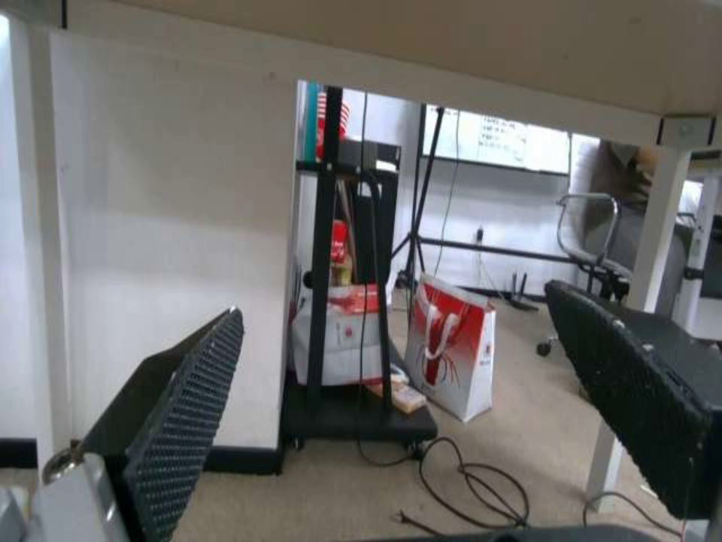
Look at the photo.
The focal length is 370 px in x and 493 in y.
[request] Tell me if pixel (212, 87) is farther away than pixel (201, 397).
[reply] Yes.
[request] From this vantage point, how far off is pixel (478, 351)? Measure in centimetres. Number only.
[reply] 116.0
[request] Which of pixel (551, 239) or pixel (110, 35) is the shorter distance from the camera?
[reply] pixel (110, 35)
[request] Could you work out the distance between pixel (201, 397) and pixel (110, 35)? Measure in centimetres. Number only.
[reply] 67.4
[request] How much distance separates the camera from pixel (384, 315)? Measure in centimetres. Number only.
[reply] 97.5
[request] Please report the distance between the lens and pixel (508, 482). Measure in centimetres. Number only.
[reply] 95.2
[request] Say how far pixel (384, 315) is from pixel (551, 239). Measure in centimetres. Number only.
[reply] 261.0
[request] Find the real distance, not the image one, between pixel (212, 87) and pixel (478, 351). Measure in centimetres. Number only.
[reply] 92.3
